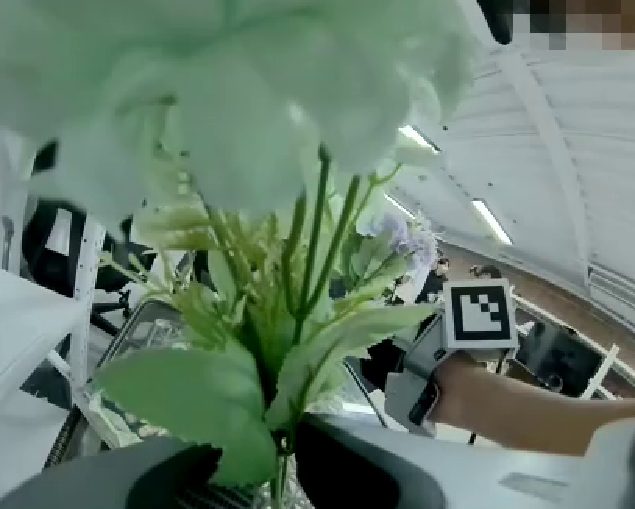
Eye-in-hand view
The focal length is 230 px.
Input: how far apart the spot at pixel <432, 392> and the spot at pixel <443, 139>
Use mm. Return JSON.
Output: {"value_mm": 3591}
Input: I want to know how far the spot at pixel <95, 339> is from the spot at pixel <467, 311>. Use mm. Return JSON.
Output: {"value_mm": 1419}
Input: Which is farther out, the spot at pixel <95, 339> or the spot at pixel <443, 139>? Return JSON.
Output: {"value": "spot at pixel <443, 139>"}
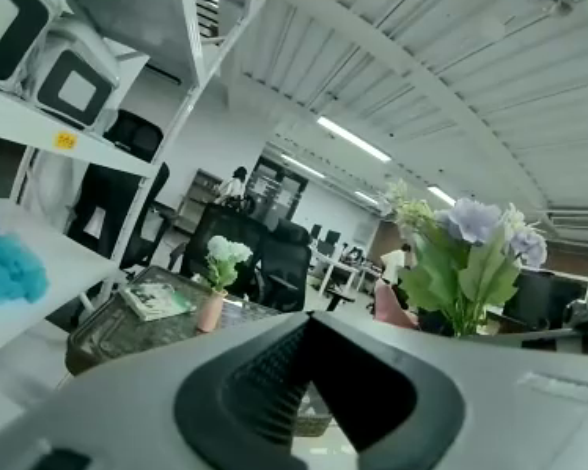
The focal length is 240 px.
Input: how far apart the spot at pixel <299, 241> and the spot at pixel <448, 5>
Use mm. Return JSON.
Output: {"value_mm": 2236}
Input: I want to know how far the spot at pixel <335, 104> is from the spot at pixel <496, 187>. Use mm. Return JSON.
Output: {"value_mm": 2931}
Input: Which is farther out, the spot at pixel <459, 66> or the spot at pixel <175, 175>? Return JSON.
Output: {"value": "spot at pixel <175, 175>"}
